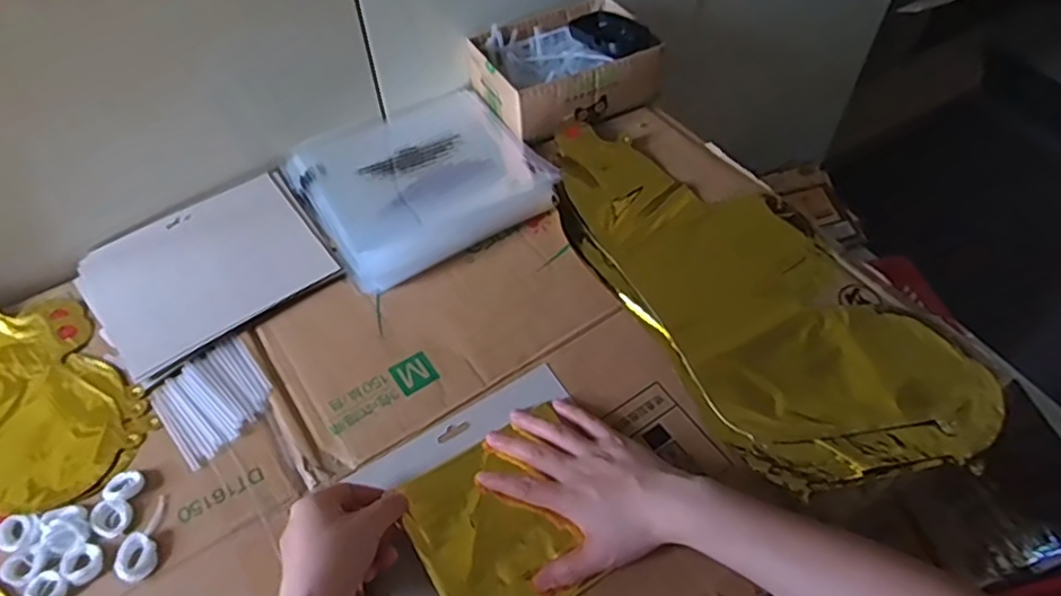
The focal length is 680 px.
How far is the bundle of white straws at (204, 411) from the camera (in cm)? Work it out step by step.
Edges: (168, 435), (259, 364)
Real size ~ 9.5 cm
Size in pixels = sqrt((259 - 168)**2 + (435 - 364)**2) = 115 px
Distance from the camera = focal length * real size / size in pixels = 680 * 9.5 / 115 = 56.2 cm
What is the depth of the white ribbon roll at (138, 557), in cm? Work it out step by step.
Edges: (135, 531), (135, 583)
Real size ~ 3.6 cm
Size in pixels = 583 - 531 = 52 px
Distance from the camera = focal length * real size / size in pixels = 680 * 3.6 / 52 = 47.1 cm
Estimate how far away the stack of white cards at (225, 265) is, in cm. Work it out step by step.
Edges: (101, 334), (305, 212)
Real size ~ 22.3 cm
Size in pixels = sqrt((305 - 101)**2 + (334 - 212)**2) = 238 px
Distance from the camera = focal length * real size / size in pixels = 680 * 22.3 / 238 = 63.7 cm
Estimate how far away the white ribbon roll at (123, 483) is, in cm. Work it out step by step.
Edges: (103, 499), (139, 471)
Real size ~ 3.4 cm
Size in pixels = sqrt((139 - 103)**2 + (499 - 471)**2) = 46 px
Distance from the camera = focal length * real size / size in pixels = 680 * 3.4 / 46 = 50.3 cm
